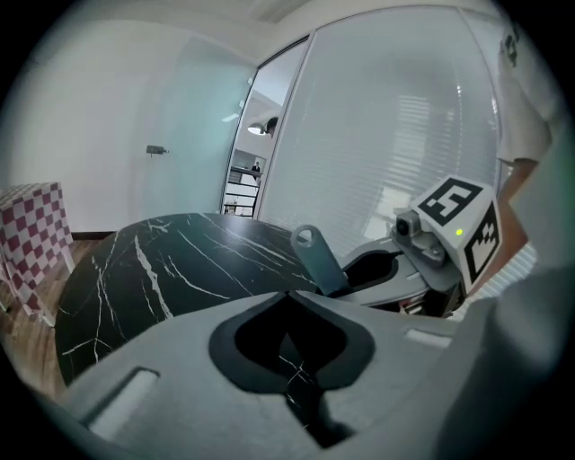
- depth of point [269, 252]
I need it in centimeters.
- 46.6 cm, roughly.
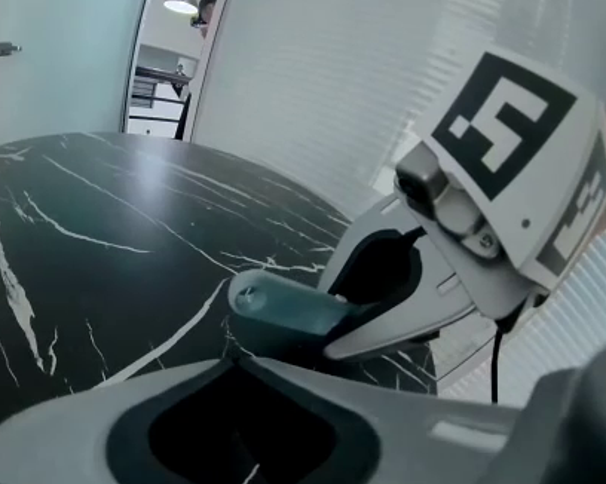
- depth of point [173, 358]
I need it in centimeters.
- 11.5 cm, roughly.
